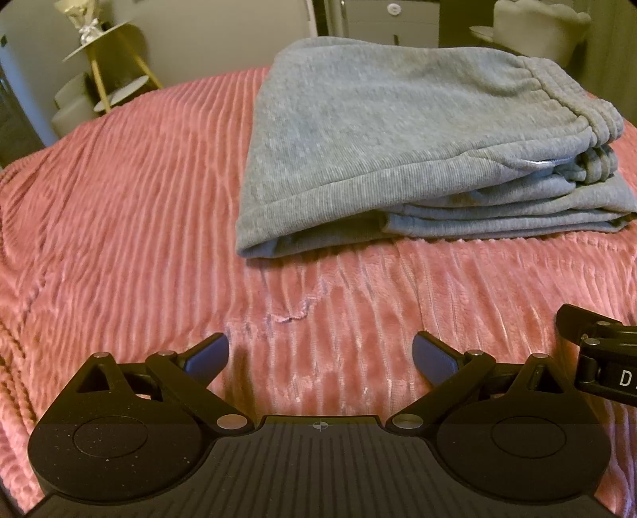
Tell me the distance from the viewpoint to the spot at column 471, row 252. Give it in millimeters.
170 mm
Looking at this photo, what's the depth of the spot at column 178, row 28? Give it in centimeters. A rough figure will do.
117 cm
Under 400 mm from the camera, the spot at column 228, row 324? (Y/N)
Y
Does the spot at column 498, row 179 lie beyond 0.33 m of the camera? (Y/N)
N
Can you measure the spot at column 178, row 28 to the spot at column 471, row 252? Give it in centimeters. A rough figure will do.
190 cm
